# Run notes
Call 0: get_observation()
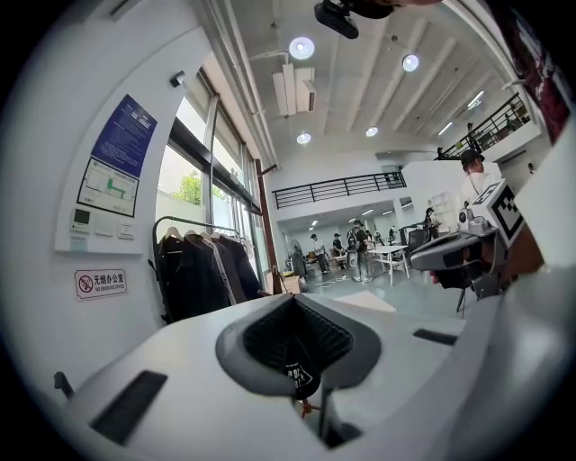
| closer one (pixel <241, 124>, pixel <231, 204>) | pixel <231, 204> |
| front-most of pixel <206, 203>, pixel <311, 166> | pixel <206, 203> |
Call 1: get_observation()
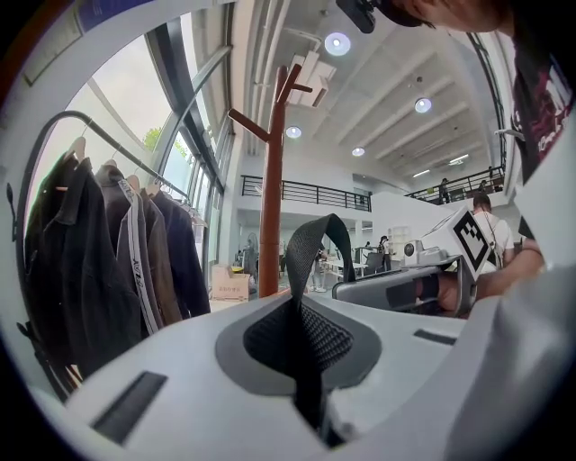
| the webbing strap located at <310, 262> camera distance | 0.3 ft |
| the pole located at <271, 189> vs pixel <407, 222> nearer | the pole located at <271, 189> |
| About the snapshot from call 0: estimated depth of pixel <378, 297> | 6.6 ft |
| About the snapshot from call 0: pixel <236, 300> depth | 2.5 ft |
